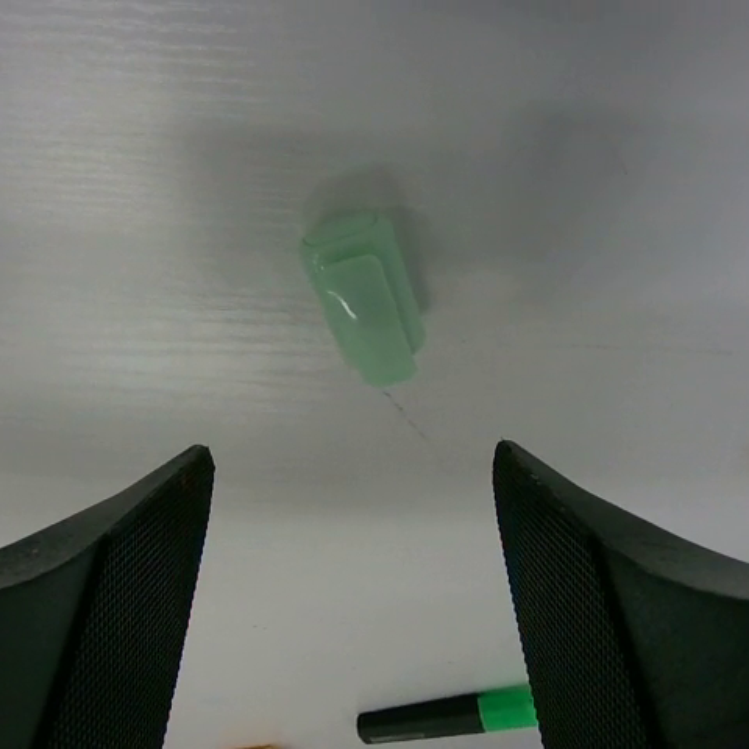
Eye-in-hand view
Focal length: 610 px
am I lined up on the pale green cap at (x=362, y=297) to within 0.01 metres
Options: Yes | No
No
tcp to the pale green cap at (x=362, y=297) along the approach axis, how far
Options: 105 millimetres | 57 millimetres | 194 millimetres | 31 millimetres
31 millimetres
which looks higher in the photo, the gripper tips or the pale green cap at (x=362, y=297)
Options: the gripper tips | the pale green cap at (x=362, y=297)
the pale green cap at (x=362, y=297)
